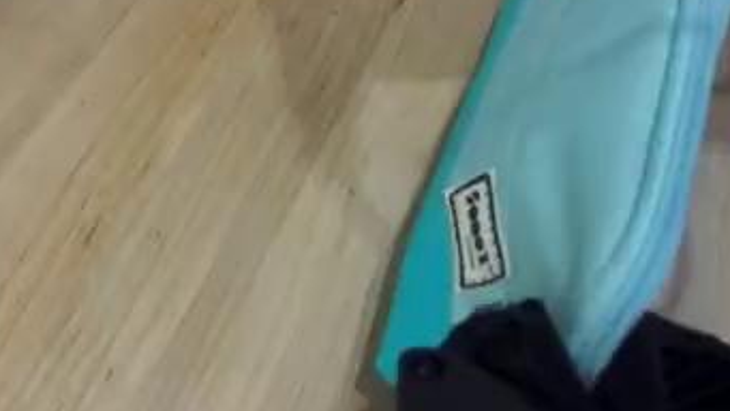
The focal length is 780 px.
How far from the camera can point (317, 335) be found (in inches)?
10.04

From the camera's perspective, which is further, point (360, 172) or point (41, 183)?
point (360, 172)

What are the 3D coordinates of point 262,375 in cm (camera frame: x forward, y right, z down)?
(24.4, -3.2, 5.4)

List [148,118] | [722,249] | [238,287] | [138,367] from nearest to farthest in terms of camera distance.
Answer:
1. [138,367]
2. [238,287]
3. [148,118]
4. [722,249]

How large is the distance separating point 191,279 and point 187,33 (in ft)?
0.35

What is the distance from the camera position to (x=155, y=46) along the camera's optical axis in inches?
11.93

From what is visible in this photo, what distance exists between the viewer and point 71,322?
241mm

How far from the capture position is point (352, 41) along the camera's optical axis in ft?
1.07

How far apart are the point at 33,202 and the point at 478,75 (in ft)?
0.56

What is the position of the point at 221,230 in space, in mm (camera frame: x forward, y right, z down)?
(268, -49, 9)

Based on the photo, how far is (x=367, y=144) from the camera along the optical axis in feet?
0.98

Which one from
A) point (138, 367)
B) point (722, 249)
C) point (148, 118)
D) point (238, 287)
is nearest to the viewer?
point (138, 367)

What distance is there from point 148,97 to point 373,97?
0.09 meters

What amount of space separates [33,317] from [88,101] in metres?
0.08

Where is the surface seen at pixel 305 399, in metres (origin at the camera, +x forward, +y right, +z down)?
(0.243, -0.019, 0.061)

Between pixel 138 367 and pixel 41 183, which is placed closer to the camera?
pixel 138 367

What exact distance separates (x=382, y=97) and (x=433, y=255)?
102 millimetres

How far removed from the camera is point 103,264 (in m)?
0.25

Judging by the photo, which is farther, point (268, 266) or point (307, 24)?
point (307, 24)

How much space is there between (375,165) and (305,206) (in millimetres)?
34

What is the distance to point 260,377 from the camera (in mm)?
244

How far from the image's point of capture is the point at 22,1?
0.30 meters

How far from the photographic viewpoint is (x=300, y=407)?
0.792 ft
